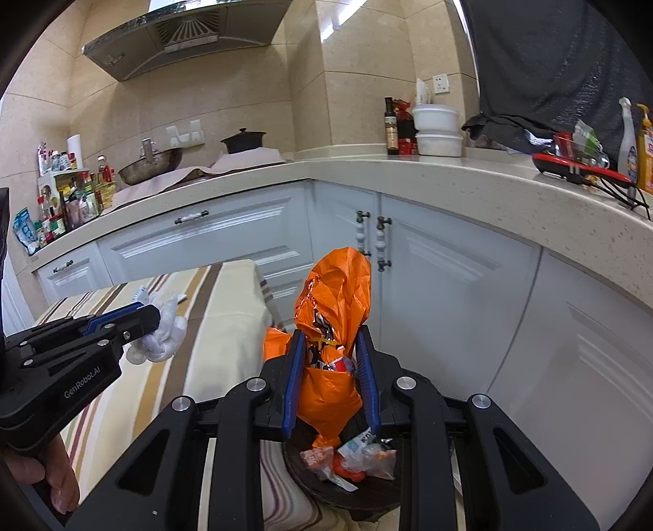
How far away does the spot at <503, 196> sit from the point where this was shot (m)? Maybe 0.207 m.
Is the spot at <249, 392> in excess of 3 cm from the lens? Yes
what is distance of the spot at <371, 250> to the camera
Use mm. 565 mm.
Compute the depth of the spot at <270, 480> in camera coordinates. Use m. It's roughly 0.188 m from the lens.
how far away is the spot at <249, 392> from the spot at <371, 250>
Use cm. approx 51.6 cm
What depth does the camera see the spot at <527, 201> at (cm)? 18.0 cm.
